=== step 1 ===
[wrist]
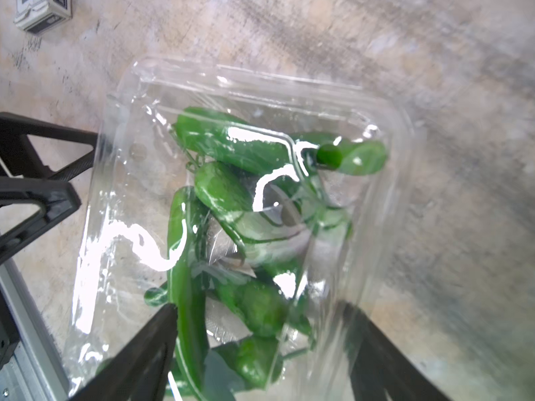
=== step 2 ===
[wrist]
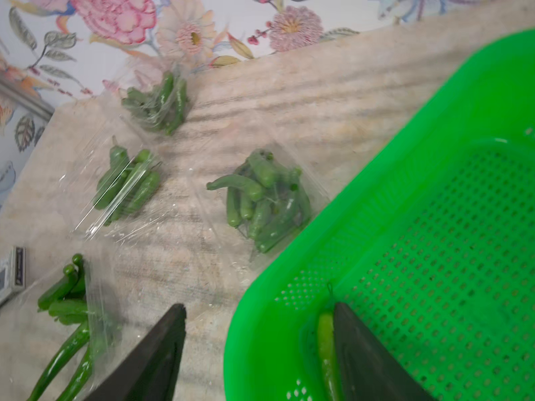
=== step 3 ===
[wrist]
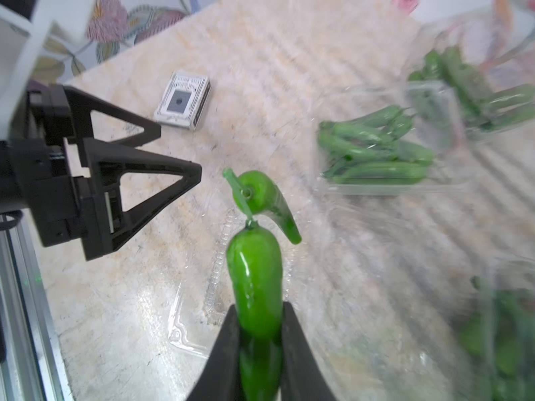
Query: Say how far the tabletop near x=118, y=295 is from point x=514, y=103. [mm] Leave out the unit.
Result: 537
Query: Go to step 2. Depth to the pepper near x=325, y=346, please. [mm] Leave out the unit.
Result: 228
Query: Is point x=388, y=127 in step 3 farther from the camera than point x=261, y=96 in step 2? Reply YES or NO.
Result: NO.
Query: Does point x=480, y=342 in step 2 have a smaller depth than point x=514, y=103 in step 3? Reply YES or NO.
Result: YES.
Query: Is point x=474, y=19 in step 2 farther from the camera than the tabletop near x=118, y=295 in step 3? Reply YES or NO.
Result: YES.
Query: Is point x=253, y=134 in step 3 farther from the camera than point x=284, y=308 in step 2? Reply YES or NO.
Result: YES.
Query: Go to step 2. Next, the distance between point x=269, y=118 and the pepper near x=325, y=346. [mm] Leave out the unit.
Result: 299
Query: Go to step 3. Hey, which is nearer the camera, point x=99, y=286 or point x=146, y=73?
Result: point x=99, y=286
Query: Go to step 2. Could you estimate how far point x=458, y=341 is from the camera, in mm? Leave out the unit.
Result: 206
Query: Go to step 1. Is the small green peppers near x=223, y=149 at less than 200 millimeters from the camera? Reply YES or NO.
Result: YES.
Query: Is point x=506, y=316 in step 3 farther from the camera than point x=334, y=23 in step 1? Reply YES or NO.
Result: YES.
